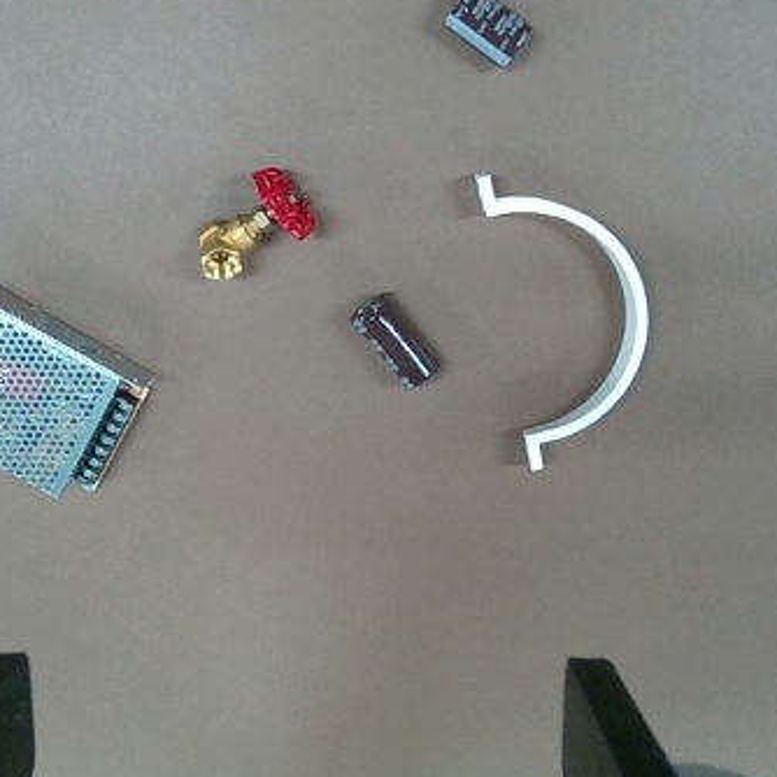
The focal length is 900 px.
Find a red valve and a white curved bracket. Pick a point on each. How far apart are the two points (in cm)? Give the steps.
Red valve: pixel (282, 198), depth ≈ 54.5 cm
White curved bracket: pixel (499, 205), depth ≈ 56.7 cm
Offset across the image ≈ 13.4 cm
Depth offset = 56.7 - 54.5 = 2.2 cm
Straight-line distance = sqrt(offset across the image^2 + depth offset^2) = sqrt(13.4^2 + 2.2^2) = 13.6 cm
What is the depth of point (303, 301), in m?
0.605
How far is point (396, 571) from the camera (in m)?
0.649
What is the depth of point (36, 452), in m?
0.605
